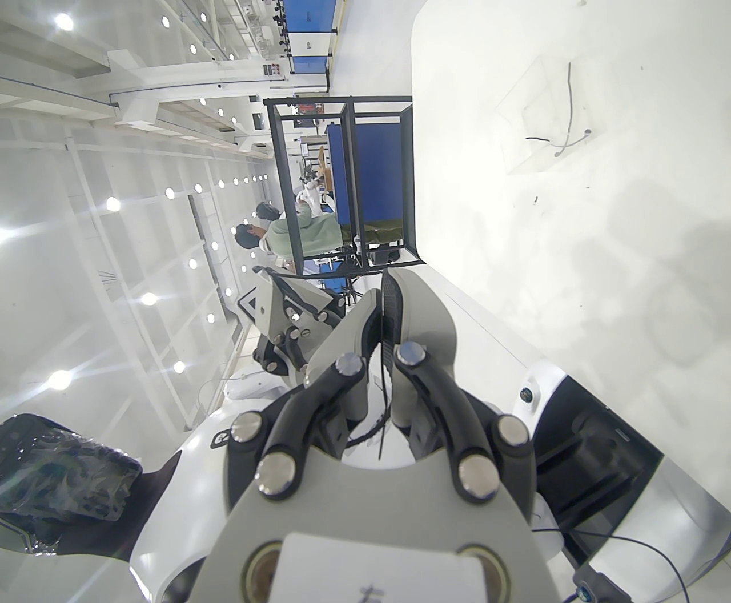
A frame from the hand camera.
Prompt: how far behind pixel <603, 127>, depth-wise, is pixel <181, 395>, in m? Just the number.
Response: 4.22

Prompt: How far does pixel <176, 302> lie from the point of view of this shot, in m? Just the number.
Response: 4.70

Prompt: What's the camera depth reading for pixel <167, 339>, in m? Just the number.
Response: 4.41

